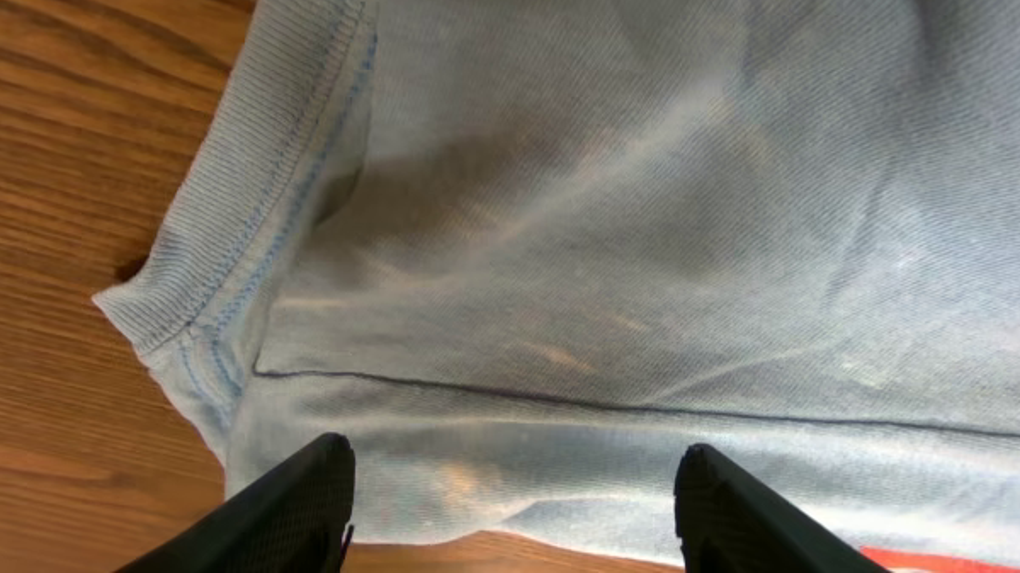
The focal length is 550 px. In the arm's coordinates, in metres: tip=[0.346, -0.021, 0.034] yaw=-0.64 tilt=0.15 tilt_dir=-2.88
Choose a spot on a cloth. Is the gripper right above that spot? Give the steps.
Cloth: at (612, 213)
Where the gripper would land: (532, 314)
Offset right in the image: about 0.015 m
Offset up in the image: about 0.028 m
Image right, in the arm's axes = (cos(yaw), sin(yaw)) = (cos(-0.64), sin(-0.64)) = (0.802, -0.597)
Image up, in the arm's axes = (-sin(yaw), cos(yaw)) = (0.597, 0.802)
Move = offset right * image right + offset up * image up = 0.015 * (0.802, -0.597) + 0.028 * (0.597, 0.802) = (0.029, 0.014) m
New position = tip + move = (0.346, -0.021) + (0.029, 0.014) = (0.375, -0.007) m
Distance to move = sqrt(0.029^2 + 0.014^2) = 0.032 m
Lined up (within 0.02 m)? 0.032 >= 0.02, so no
